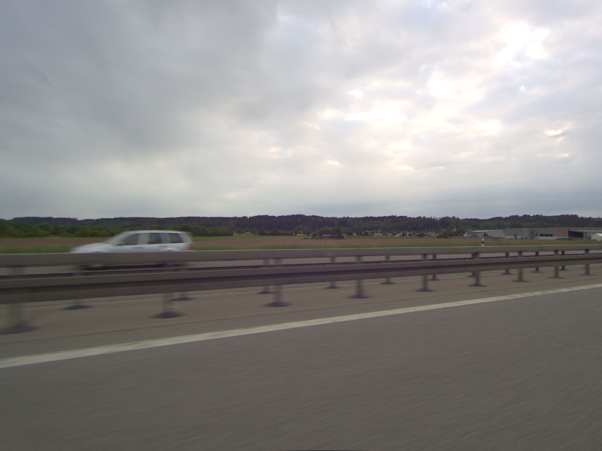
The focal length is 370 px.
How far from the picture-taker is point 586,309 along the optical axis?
655 cm

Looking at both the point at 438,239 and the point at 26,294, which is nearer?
the point at 26,294

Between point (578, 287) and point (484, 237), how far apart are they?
2564 centimetres

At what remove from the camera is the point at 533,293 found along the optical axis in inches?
324

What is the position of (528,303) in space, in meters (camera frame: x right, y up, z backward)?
(4.53, -1.50, -7.06)

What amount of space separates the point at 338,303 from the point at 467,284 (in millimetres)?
4705

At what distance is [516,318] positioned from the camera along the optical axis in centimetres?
584

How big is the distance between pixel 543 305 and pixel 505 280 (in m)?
3.96

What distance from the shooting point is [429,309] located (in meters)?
6.50

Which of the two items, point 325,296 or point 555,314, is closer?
point 555,314

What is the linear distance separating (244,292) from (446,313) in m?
5.14

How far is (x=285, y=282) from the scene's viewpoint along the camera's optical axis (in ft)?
22.8

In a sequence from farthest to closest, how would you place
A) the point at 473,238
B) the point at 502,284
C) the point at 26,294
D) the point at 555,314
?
the point at 473,238 > the point at 502,284 > the point at 555,314 > the point at 26,294

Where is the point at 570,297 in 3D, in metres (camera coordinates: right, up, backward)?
(5.91, -1.52, -7.74)

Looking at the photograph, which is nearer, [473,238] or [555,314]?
[555,314]

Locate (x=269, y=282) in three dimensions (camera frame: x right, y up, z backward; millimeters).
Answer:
(-562, -1000, -6785)

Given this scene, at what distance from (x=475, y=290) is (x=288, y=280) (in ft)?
14.9

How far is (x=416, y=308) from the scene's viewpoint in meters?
6.55

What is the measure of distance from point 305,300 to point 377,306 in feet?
5.02

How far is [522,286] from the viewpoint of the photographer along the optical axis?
9.14m

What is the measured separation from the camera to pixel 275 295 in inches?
338

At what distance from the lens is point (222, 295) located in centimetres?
881

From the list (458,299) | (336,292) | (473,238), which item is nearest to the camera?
(458,299)
